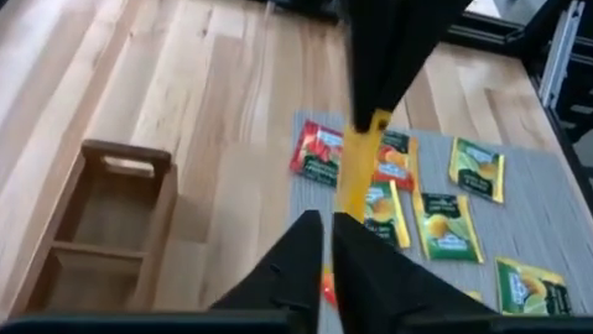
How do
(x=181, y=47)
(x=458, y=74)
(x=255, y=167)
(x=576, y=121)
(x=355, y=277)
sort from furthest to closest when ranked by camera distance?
(x=576, y=121) → (x=458, y=74) → (x=181, y=47) → (x=255, y=167) → (x=355, y=277)

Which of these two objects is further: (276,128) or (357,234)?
(276,128)

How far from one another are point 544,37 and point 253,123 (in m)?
0.49

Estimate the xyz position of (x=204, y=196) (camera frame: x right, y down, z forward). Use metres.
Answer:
(-0.088, 0.028, 0.385)

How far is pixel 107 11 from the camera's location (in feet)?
1.63

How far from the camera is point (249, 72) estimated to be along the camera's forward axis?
49.3 centimetres

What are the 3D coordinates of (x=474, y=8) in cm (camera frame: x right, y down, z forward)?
(31.4, -28.1, 70.0)

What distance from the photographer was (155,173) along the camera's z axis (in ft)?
1.10

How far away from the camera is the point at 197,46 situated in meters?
0.50

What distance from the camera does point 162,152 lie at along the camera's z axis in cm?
32.5

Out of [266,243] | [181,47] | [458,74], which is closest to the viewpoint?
[266,243]

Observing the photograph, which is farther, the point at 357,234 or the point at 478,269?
the point at 478,269

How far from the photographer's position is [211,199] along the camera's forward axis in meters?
0.38

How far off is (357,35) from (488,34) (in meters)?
0.62

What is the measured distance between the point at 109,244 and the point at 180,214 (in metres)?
0.06

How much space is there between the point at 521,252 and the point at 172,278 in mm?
359

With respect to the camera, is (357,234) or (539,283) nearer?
(357,234)

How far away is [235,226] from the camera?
1.226 feet

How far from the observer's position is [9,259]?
314 millimetres

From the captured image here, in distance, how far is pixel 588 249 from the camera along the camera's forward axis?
456 mm

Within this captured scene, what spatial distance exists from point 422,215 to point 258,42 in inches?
11.91

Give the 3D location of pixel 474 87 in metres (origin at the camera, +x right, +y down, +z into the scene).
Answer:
(0.261, -0.117, 0.584)

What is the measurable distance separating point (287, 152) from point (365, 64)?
298 millimetres
